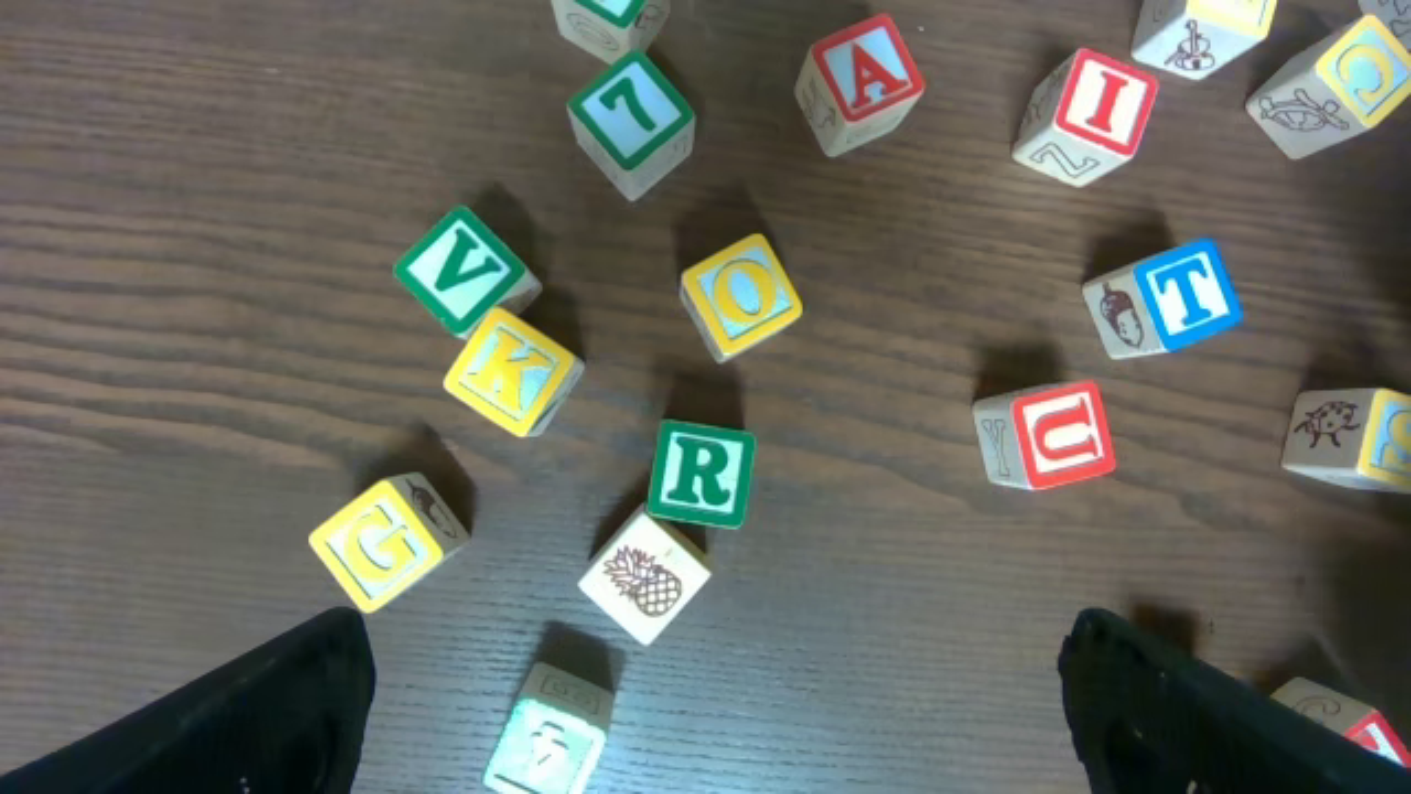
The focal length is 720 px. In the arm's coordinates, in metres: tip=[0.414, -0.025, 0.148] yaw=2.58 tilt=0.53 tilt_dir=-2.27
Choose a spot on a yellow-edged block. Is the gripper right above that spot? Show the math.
Yellow-edged block: pixel (512, 376)
Spot straight below the gripper: (674, 535)
Error right in the image: about -0.049 m
Error up in the image: about 0.048 m
Image right, in the arm's axes = (cos(yaw), sin(yaw)) = (cos(2.58), sin(2.58)) = (-0.846, 0.533)
Image up, in the arm's axes = (-sin(yaw), cos(yaw)) = (-0.533, -0.846)
Move = error right * image right + error up * image up = -0.049 * (-0.846, 0.533) + 0.048 * (-0.533, -0.846) = (0.016, -0.067) m
New position = tip + move = (0.414, -0.025) + (0.016, -0.067) = (0.430, -0.092) m
Length of the move = sqrt(0.016^2 + (-0.067)^2) = 0.069 m
Lined up (within 0.02 m)? 0.069 >= 0.02, so no
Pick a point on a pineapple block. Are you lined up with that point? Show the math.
Pineapple block: pixel (649, 572)
Spot straight below the gripper: (674, 535)
Error right in the image: about -0.007 m
Error up in the image: about -0.011 m
Image right, in the arm's axes = (cos(yaw), sin(yaw)) = (cos(2.58), sin(2.58)) = (-0.846, 0.533)
Image up, in the arm's axes = (-sin(yaw), cos(yaw)) = (-0.533, -0.846)
Move = error right * image right + error up * image up = -0.007 * (-0.846, 0.533) + (-0.011) * (-0.533, -0.846) = (0.012, 0.006) m
New position = tip + move = (0.414, -0.025) + (0.012, 0.006) = (0.426, -0.019) m
Length of the move = sqrt(0.012^2 + 0.006^2) = 0.013 m
Lined up (within 0.02 m)? 0.013 < 0.02, so yes
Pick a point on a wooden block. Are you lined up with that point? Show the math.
Wooden block: pixel (384, 541)
Spot straight below the gripper: (674, 535)
Error right in the image: about -0.086 m
Error up in the image: about -0.002 m
Image right, in the arm's axes = (cos(yaw), sin(yaw)) = (cos(2.58), sin(2.58)) = (-0.846, 0.533)
Image up, in the arm's axes = (-sin(yaw), cos(yaw)) = (-0.533, -0.846)
Move = error right * image right + error up * image up = -0.086 * (-0.846, 0.533) + (-0.002) * (-0.533, -0.846) = (0.074, -0.044) m
New position = tip + move = (0.414, -0.025) + (0.074, -0.044) = (0.488, -0.069) m
Length of the move = sqrt(0.074^2 + (-0.044)^2) = 0.086 m
Lined up (within 0.02 m)? 0.086 >= 0.02, so no
